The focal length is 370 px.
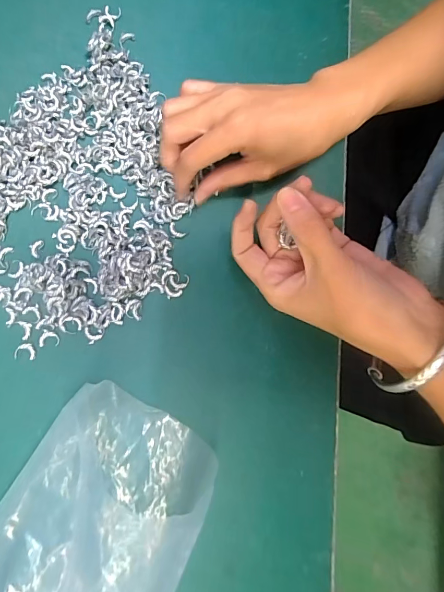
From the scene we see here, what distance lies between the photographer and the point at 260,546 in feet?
0.933

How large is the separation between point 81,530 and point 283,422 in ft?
0.510

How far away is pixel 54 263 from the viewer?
26.0 cm

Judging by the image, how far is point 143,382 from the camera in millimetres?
273

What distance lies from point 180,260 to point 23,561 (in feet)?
0.743

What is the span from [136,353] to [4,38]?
28.6cm

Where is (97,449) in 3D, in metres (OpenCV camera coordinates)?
(-0.090, 0.102, 0.266)

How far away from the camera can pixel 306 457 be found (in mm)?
291

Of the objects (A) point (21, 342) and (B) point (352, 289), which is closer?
(B) point (352, 289)

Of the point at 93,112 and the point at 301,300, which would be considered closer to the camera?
the point at 301,300

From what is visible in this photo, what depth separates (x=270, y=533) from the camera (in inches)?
11.27

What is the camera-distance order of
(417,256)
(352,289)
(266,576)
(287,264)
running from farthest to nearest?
(417,256), (266,576), (287,264), (352,289)

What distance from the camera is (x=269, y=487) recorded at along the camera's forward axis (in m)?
0.287

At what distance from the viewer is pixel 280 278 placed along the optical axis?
0.791ft

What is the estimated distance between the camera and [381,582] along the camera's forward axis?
3.464ft

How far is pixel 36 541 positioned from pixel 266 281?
23.3 cm

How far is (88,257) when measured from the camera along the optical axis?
0.270 metres

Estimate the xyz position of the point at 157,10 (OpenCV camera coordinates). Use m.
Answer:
(-0.056, -0.249, 0.281)

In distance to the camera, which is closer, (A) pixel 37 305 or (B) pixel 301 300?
(B) pixel 301 300

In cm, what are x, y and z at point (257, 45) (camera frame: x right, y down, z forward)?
(2.8, -21.5, 29.1)

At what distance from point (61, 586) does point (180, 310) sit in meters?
0.193

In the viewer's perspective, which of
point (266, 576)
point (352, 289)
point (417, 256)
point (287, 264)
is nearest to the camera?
point (352, 289)

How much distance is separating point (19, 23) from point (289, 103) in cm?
24.7
